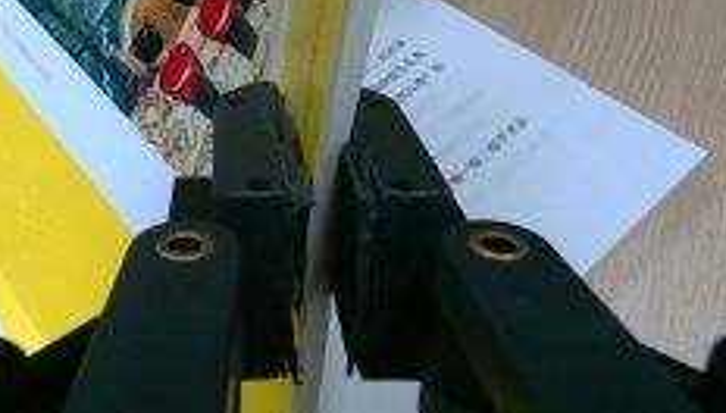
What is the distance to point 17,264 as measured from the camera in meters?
0.16

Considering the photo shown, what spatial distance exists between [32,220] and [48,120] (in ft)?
0.10

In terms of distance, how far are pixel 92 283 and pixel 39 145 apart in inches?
1.87

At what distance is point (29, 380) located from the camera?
0.06m

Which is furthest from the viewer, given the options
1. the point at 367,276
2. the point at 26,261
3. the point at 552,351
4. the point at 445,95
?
the point at 445,95

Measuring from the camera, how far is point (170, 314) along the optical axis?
0.06m

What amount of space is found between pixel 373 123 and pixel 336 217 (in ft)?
0.05

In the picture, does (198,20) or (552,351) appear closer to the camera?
(552,351)

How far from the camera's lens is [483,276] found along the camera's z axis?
2.90 inches

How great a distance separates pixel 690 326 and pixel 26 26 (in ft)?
0.63

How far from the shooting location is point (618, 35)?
200mm

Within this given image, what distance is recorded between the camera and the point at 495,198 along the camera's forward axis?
173 millimetres

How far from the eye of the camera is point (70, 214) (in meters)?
0.17

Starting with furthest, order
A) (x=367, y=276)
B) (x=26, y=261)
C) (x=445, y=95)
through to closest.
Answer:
(x=445, y=95)
(x=26, y=261)
(x=367, y=276)

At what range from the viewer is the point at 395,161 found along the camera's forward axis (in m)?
0.09

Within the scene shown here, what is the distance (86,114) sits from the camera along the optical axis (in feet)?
0.59

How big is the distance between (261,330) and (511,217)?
0.318 ft

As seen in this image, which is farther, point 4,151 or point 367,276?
point 4,151

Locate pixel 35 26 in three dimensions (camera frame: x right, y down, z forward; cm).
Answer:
(-10.0, -5.5, 19.2)

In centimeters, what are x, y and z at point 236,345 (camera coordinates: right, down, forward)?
(-1.3, 1.4, 6.6)

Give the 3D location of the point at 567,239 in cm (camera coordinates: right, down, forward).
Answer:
(4.6, 0.7, 16.7)

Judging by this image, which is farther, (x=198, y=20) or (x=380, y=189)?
(x=198, y=20)

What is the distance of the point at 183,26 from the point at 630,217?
12.0 centimetres
